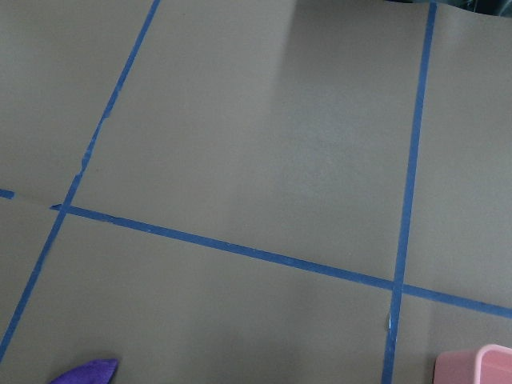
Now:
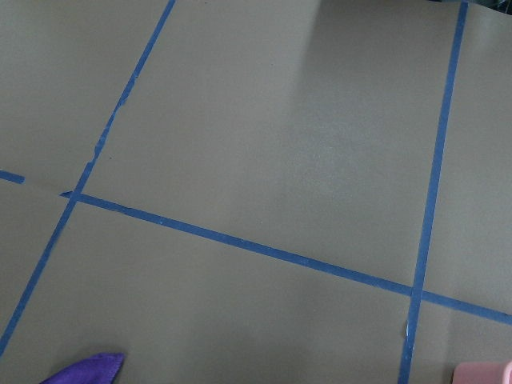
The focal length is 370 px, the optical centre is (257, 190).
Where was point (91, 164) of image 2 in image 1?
[79, 176]
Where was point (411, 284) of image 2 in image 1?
[392, 278]
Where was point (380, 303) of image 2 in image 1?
[363, 298]
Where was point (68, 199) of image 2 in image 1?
[58, 212]
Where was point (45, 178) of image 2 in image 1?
[34, 193]
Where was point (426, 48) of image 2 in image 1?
[399, 49]
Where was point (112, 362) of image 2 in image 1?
[106, 367]
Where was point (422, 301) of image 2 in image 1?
[403, 294]
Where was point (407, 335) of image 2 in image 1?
[390, 328]
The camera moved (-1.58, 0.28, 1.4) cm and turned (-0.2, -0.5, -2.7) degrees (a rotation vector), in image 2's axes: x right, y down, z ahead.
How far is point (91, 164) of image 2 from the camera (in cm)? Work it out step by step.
In image 1: (79, 176)
Lens distortion: small
With the camera's turn undone = (79, 176) rotated by (0.2, 0.5, 2.7) degrees = (84, 167)
Shift in x = 84 - 91 = -7 px, too small to triangulate
Depth by eye: about 45.4 cm
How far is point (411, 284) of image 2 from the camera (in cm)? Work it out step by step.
In image 1: (392, 278)
Lens distortion: small
With the camera's turn undone = (392, 278) rotated by (0.2, 0.5, 2.7) degrees = (391, 283)
Shift in x = 391 - 411 = -20 px
Pixels from centre = 391 - 257 = 134 px
Depth = (focal length * move right - pixels from centre * move ahead) / shift = (370 * (-1.58) - 134 * 1.4) / (-20) = (-584.6 - 187.6) / (-20) = -772.2 / (-20) = 38.6 cm
